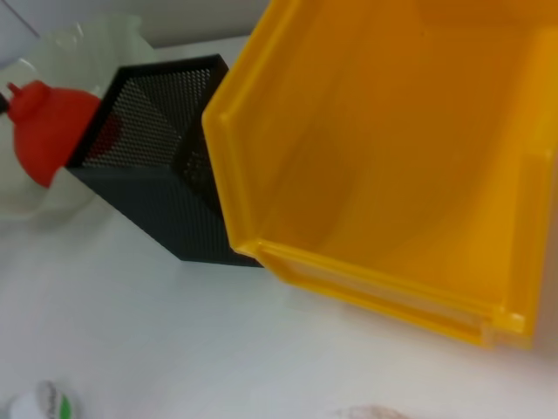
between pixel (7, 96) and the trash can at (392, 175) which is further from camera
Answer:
Pixel (7, 96).
